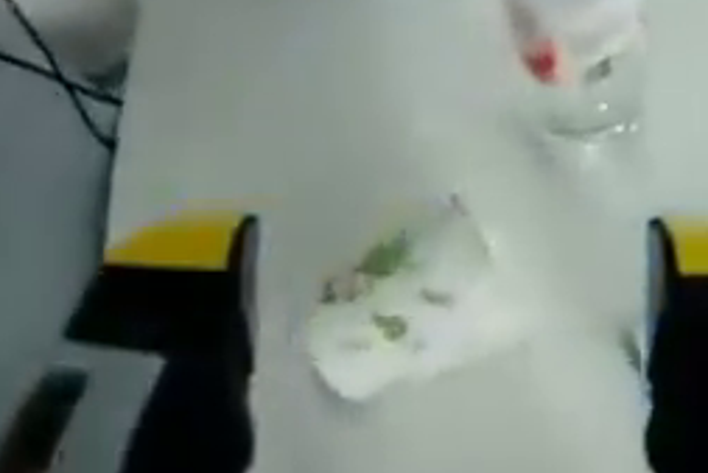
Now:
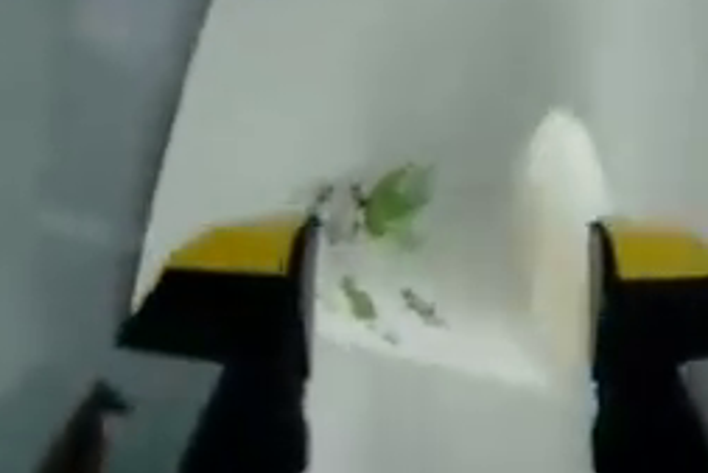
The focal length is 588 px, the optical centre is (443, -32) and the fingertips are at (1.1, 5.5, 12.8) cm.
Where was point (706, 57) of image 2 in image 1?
[503, 143]
